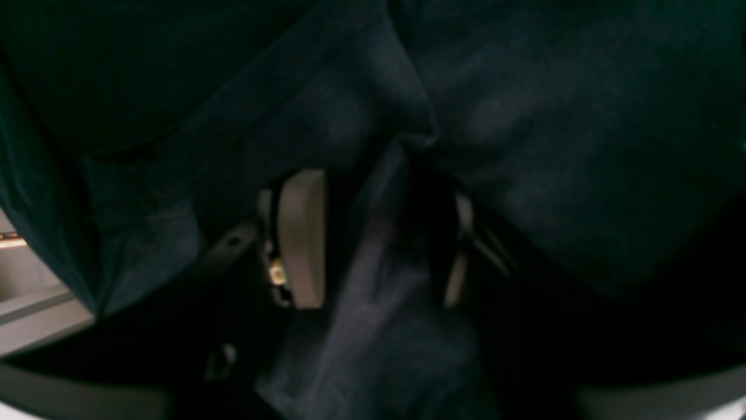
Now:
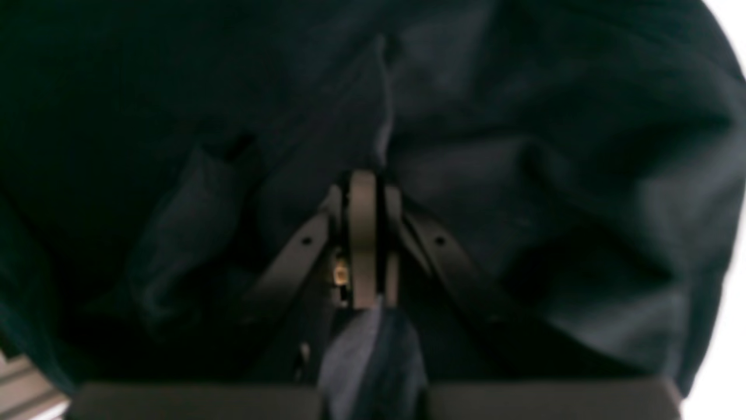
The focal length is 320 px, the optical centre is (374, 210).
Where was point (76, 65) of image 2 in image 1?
out of view
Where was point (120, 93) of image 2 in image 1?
out of view
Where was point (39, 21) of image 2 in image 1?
out of view
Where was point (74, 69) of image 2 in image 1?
out of view
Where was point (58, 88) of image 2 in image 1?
out of view
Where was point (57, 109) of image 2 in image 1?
out of view
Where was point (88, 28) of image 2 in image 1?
out of view
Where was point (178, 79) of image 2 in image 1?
out of view
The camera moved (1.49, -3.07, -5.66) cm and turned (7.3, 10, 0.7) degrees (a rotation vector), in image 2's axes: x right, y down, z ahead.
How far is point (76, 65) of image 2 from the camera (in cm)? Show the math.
In image 1: out of view, so can't triangulate
Depth by eye ≈ 18.1 cm
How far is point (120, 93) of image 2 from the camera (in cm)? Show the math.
In image 1: out of view, so can't triangulate
Depth by eye ≈ 18.0 cm
